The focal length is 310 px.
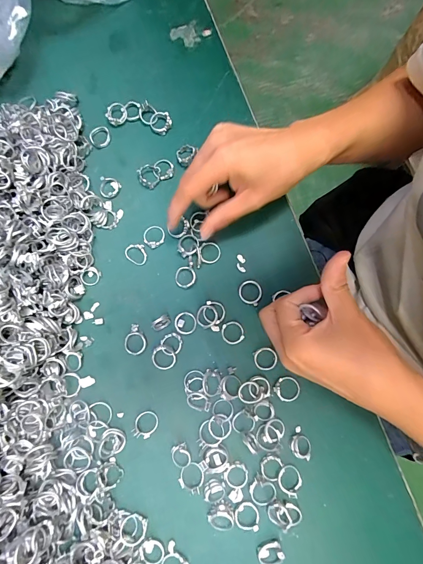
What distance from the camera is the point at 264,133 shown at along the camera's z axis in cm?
25.6

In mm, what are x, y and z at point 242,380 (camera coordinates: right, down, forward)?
(28, 91, 287)

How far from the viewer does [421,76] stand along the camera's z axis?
28.5 cm

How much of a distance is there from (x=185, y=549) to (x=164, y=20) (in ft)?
1.771

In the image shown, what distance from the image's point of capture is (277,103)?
46.03 inches

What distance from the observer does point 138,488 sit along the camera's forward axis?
0.268 metres

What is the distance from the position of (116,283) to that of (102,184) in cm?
10.4

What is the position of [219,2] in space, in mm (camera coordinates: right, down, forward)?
(29, -1137, 1314)

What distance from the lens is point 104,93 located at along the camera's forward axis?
0.349 meters

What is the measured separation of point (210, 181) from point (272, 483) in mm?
257

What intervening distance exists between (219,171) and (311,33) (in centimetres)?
141.9

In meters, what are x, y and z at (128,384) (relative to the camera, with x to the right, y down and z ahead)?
(-0.077, 0.096, 0.288)

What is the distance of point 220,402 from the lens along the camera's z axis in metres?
0.281

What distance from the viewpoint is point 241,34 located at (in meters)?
1.279

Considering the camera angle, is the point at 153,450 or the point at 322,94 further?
the point at 322,94

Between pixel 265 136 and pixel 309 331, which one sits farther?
pixel 265 136

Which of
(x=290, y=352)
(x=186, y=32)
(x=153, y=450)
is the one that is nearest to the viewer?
(x=290, y=352)

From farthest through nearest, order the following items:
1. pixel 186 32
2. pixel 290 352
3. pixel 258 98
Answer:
pixel 258 98
pixel 186 32
pixel 290 352

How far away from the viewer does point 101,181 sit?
322 millimetres

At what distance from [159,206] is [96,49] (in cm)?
21.1

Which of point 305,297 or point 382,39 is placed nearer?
point 305,297

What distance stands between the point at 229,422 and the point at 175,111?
1.077ft

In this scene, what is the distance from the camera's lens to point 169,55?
0.364 metres
